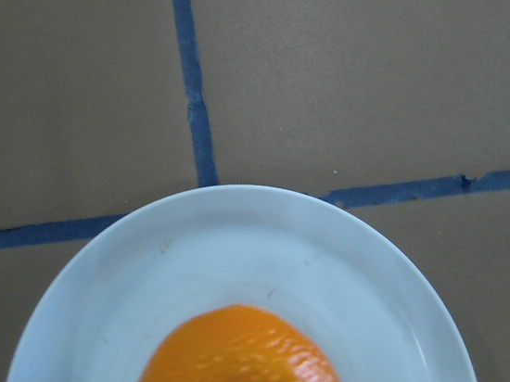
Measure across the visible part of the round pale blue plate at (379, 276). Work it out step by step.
True span: about 16.8 cm
Edge pixels: (42, 299), (439, 299)
Apparent span = 439 - 42 = 397 px
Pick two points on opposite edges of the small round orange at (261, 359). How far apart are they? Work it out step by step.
True span: about 7.5 cm
Edge pixels: (151, 359), (326, 359)
Apparent span = 326 - 151 = 175 px
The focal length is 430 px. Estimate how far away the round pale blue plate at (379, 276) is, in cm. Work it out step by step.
Distance from the camera = focal length * true span / apparent span = 430 * 16.8 / 397 = 18.2 cm
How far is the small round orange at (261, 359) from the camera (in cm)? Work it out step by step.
Distance from the camera = focal length * true span / apparent span = 430 * 7.5 / 175 = 18.4 cm
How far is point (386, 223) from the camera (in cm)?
20.6
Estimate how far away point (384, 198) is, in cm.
20.9
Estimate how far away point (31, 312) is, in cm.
19.2
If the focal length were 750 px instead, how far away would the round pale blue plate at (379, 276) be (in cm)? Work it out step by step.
Distance from the camera = focal length * true span / apparent span = 750 * 16.8 / 397 = 31.7 cm
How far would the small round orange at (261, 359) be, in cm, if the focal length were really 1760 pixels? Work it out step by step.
Distance from the camera = focal length * true span / apparent span = 1760 * 7.5 / 175 = 75.4 cm
